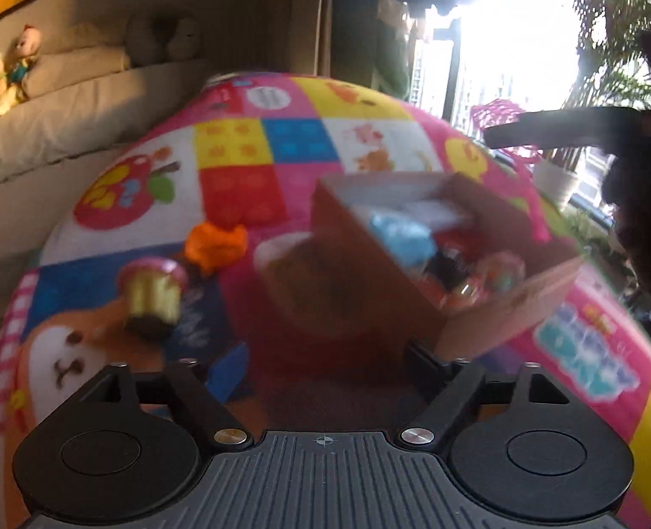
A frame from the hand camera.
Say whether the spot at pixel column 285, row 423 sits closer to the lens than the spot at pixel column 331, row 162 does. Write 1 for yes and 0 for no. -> 1
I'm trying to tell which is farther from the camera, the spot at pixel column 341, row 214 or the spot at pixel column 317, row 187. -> The spot at pixel column 317, row 187 is the more distant one.
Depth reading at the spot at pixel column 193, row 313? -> I'd say 232 millimeters.
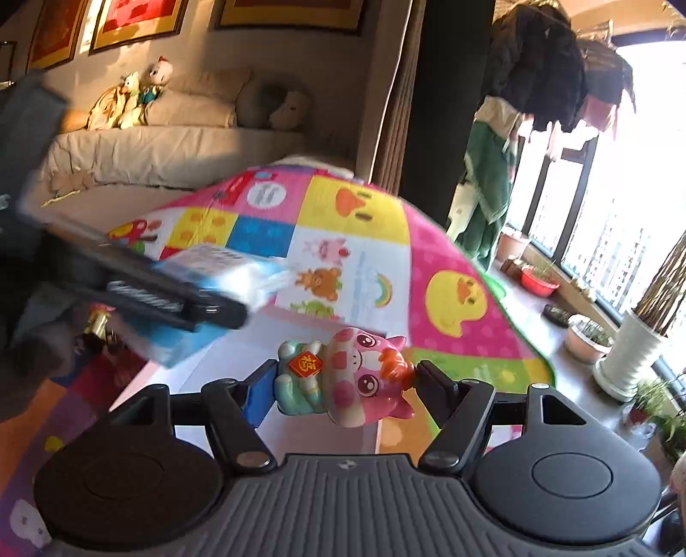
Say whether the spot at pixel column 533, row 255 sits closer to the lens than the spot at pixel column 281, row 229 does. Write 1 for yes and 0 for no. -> 0
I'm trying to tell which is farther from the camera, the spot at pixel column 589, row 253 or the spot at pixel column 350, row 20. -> The spot at pixel column 589, row 253 is the more distant one.
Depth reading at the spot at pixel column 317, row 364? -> I'd say 123 millimeters.
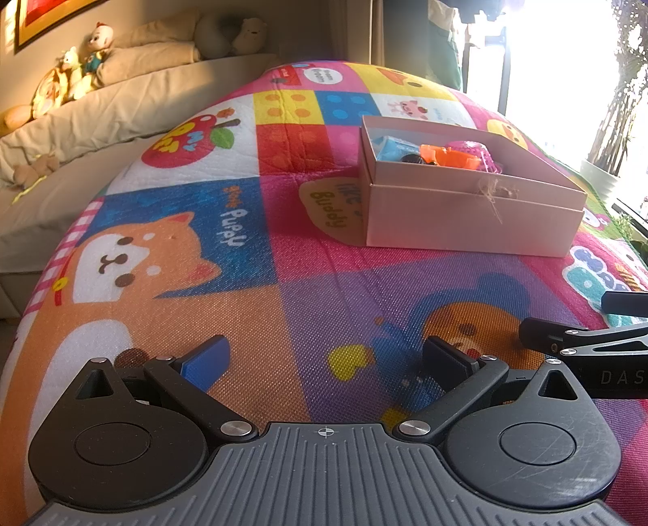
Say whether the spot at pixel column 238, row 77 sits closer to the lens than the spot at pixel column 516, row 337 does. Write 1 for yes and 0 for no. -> 0
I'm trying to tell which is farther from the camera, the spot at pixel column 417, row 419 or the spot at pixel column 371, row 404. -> The spot at pixel column 371, row 404 is the more distant one.
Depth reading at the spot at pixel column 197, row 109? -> I'd say 973 millimeters.
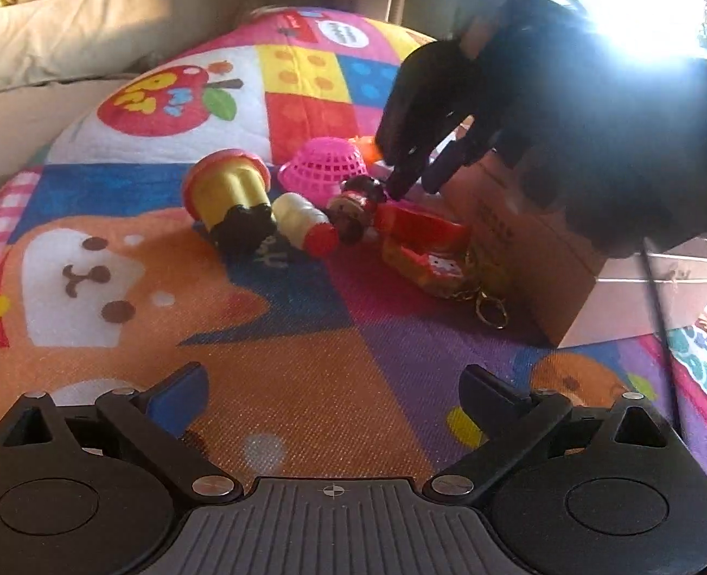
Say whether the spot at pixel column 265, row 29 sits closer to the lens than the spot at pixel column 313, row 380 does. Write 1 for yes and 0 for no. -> 0
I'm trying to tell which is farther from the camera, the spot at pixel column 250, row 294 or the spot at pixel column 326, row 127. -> The spot at pixel column 326, row 127 is the more distant one.
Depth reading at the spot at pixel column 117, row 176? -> I'd say 262 millimeters.
